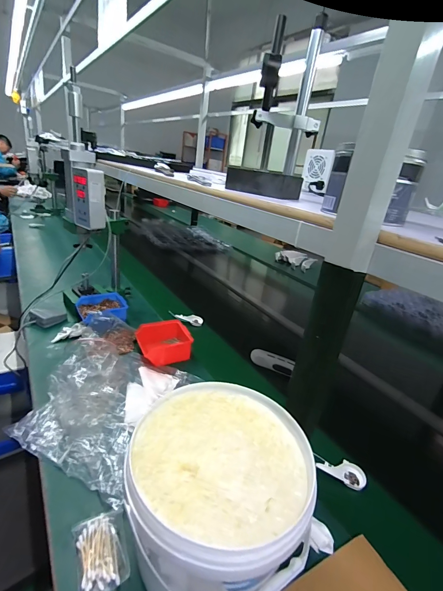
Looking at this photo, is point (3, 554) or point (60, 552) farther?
point (3, 554)

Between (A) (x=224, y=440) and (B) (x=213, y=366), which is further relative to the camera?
(B) (x=213, y=366)

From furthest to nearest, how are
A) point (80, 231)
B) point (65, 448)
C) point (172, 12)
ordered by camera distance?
1. point (172, 12)
2. point (80, 231)
3. point (65, 448)

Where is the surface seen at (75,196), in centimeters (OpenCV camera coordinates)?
(-41.1, -27.8, 84.7)

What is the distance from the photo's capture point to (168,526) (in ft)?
0.974

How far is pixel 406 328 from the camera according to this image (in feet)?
4.219

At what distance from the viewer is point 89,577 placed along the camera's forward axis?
15.10 inches

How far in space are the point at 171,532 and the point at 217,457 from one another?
0.300ft

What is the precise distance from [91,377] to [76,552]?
1.104ft

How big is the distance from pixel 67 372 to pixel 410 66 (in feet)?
2.427

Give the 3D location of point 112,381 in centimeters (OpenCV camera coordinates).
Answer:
(-24.9, 19.6, 68.5)

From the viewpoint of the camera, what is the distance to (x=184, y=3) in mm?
1976

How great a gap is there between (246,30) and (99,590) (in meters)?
2.985

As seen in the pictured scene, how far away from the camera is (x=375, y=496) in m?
0.552

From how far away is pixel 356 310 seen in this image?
148.5cm

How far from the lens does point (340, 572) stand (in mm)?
423

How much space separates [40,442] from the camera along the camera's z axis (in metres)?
0.558

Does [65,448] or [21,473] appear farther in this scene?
[21,473]

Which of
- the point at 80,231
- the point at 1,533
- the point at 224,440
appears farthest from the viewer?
the point at 80,231

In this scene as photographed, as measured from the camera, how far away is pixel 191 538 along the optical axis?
293mm

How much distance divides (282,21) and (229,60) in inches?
84.84

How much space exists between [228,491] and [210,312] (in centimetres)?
228.1

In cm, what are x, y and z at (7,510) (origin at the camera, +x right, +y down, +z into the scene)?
(-47.0, 47.2, 65.9)
